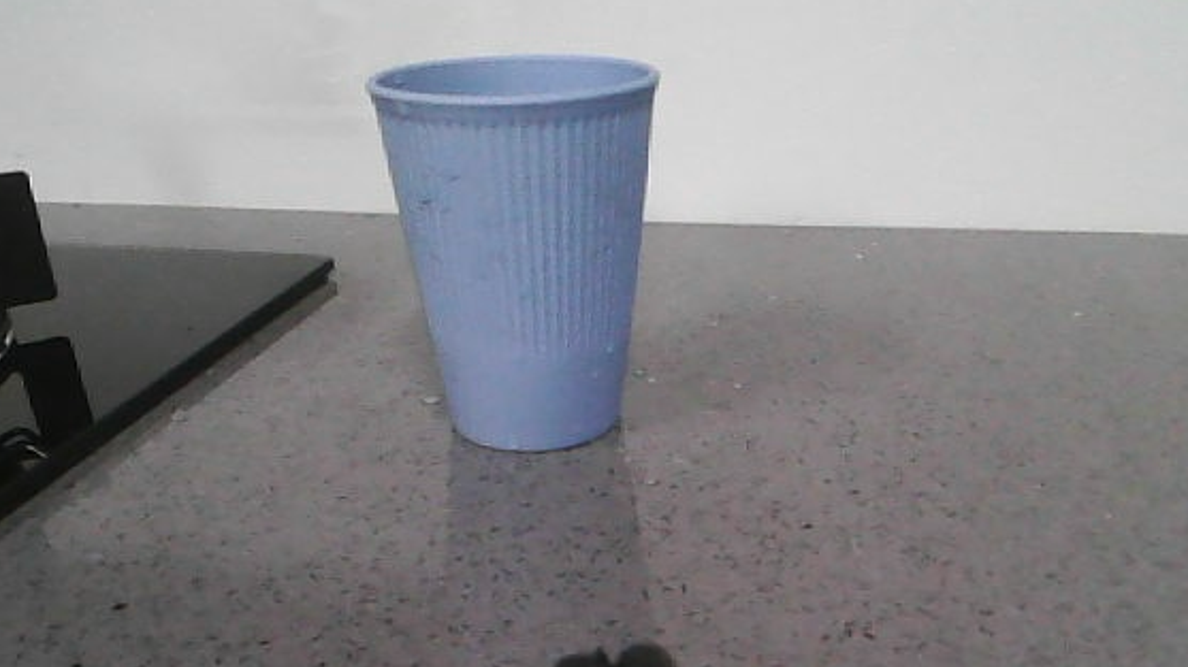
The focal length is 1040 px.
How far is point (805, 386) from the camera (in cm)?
36.5
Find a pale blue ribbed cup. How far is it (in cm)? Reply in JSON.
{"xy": [517, 152], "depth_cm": 26.8}
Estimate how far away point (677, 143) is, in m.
0.538
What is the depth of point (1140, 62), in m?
0.487
